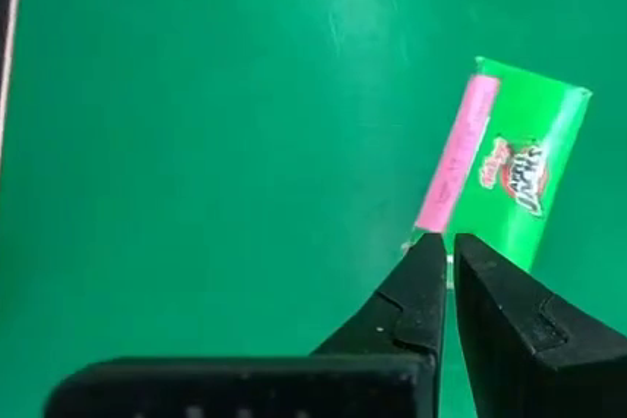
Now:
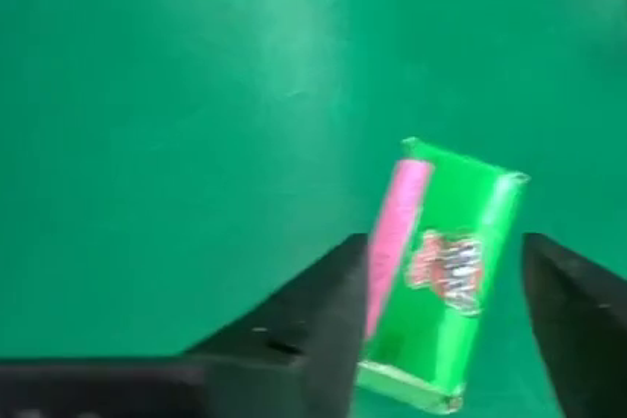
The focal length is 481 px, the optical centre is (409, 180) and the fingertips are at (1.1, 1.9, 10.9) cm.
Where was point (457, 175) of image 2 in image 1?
[525, 89]
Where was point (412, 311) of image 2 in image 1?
[483, 209]
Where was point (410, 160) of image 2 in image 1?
[481, 75]
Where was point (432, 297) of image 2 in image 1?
[503, 197]
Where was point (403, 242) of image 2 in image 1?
[475, 148]
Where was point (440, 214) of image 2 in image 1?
[508, 124]
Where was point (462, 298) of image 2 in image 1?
[530, 199]
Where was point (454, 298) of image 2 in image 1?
[524, 198]
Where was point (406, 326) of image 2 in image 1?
[478, 222]
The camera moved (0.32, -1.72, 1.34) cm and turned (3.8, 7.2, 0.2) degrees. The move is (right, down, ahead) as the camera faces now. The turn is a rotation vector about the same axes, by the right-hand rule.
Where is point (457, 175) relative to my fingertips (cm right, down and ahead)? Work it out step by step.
Match in image 1: (525, 89)
Lens distortion: small
Corrected for the turn = (525, 89) rotated by (-3.8, -7.2, -0.2) degrees = (461, 123)
Parallax in y = 123 - 175 = -52 px
Pixels from centre = 123 - 180 = -57 px
Depth = (focal length × move down - pixels from centre × move ahead) / parallax = (481 × (-1.72) - (-57) × 1.34) / (-52) = (-827.32 - (-76.38)) / (-52) = -750.94 / (-52) = 14.4 cm
Right of the camera = (x - centre x) × depth / focal length = (457 - 409) × 14.4 / 481 = 1.4 cm
Down from the camera = (y - centre y) × depth / focal length = (175 - 180) × 14.4 / 481 = -0.1 cm
Offset = (right, down, depth) - fingertips = (1.4, -0.1, 14.4) - (1.1, 1.9, 10.9) = (0.3, -2.0, 3.5) cm
Would the fingertips close on that exact spot? no
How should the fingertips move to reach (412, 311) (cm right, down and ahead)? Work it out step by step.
Match in image 1: (483, 209)
Lens distortion: small
Corrected for the turn = (483, 209) rotated by (-3.8, -7.2, -0.2) degrees = (422, 241)
Parallax in y = 241 - 311 = -70 px
Pixels from centre = 241 - 180 = 61 px
Depth = (focal length × move down - pixels from centre × move ahead) / parallax = (481 × (-1.72) - 61 × 1.34) / (-70) = (-827.32 - 81.74) / (-70) = -909.06 / (-70) = 13.0 cm
Right of the camera = (x - centre x) × depth / focal length = (412 - 409) × 13.0 / 481 = 0.1 cm
Down from the camera = (y - centre y) × depth / focal length = (311 - 180) × 13.0 / 481 = 3.5 cm
Offset = (right, down, depth) - fingertips = (0.1, 3.5, 13.0) - (1.1, 1.9, 10.9) = (-1.0, 1.6, 2.1) cm
Would the fingertips close on that exact spot? no
